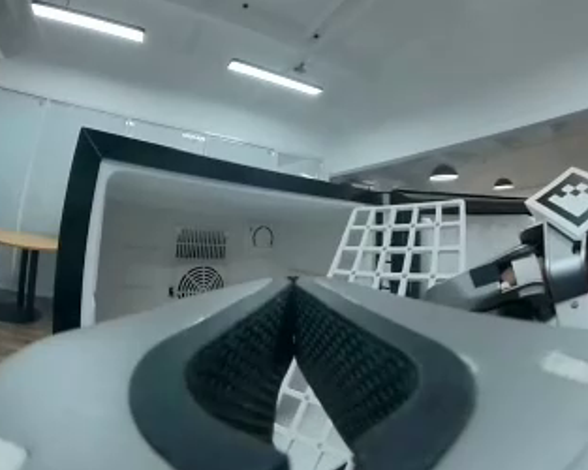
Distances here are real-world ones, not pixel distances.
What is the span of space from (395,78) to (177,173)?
201.50 inches

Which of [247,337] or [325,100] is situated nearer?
[247,337]

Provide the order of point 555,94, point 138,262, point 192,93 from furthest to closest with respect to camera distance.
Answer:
point 192,93
point 555,94
point 138,262

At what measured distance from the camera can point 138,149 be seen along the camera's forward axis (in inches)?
8.54

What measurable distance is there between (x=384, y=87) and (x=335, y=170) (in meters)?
1.874

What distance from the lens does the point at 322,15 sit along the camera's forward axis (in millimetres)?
2984

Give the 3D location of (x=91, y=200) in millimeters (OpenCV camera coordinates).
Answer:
(-158, -18, 196)

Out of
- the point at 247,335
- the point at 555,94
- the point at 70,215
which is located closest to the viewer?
the point at 247,335

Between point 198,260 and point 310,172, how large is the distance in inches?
206.14

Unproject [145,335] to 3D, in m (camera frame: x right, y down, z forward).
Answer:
(-0.039, 0.029, 0.074)

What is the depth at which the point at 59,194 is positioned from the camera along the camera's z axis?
3.169 metres

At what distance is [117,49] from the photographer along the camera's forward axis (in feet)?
11.211

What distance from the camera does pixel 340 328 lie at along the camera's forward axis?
93 mm

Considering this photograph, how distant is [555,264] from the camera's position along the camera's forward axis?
163mm

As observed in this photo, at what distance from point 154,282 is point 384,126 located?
4.873 metres

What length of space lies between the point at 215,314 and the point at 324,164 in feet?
19.131

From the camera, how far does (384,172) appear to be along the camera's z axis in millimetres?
5211

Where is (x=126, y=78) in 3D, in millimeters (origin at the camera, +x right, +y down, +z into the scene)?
(-2780, -2370, 3714)

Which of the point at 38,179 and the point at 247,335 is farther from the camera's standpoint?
the point at 38,179

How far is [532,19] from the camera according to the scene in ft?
7.144

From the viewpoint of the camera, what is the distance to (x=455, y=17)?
8.495 ft

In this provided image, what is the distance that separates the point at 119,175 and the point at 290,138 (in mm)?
5532
